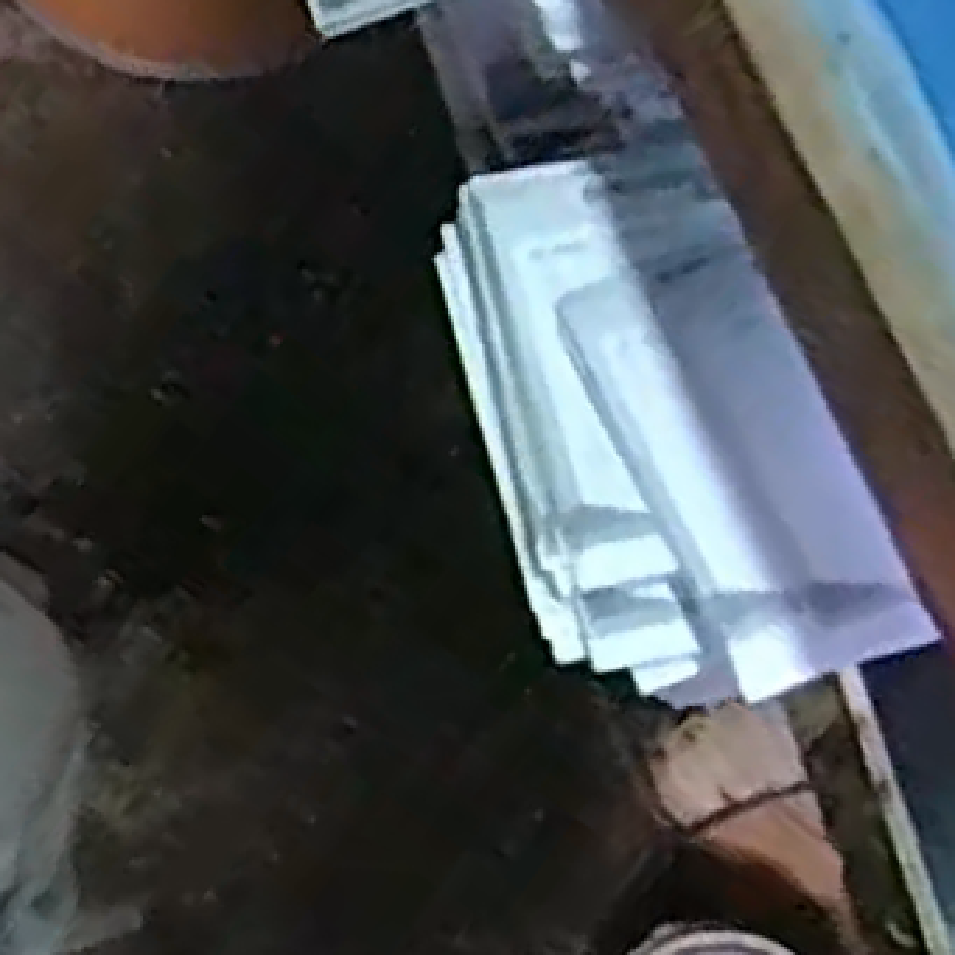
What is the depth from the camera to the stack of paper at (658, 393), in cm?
46.6
